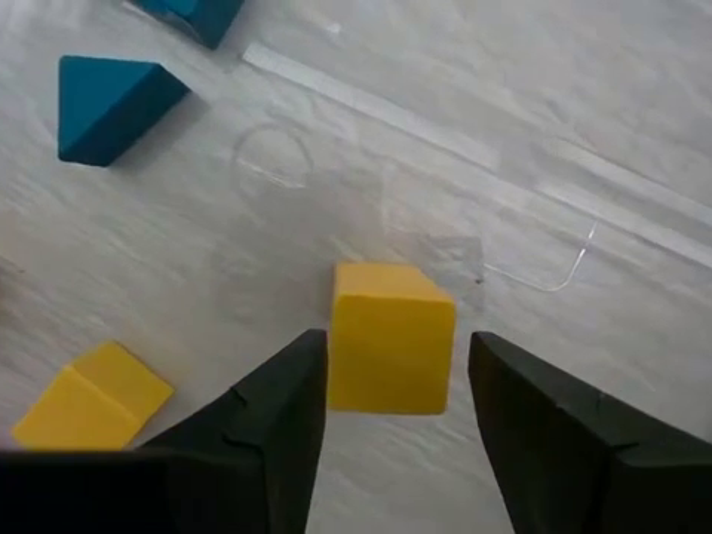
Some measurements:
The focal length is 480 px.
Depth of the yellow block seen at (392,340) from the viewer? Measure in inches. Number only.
5
